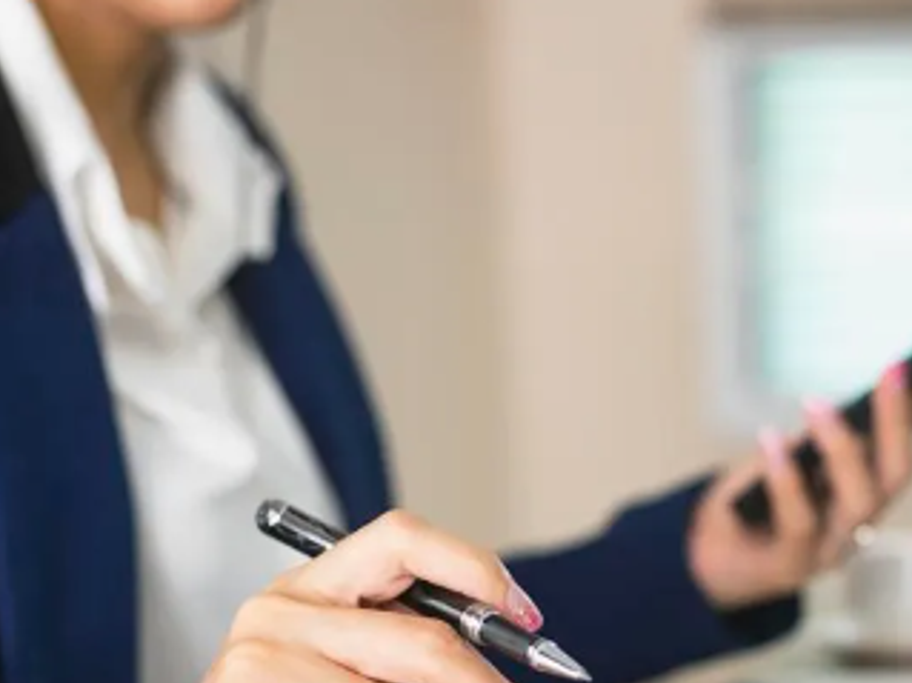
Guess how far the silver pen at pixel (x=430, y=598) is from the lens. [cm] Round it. 112 cm
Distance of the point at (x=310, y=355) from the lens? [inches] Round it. 65 in
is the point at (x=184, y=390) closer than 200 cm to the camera yes
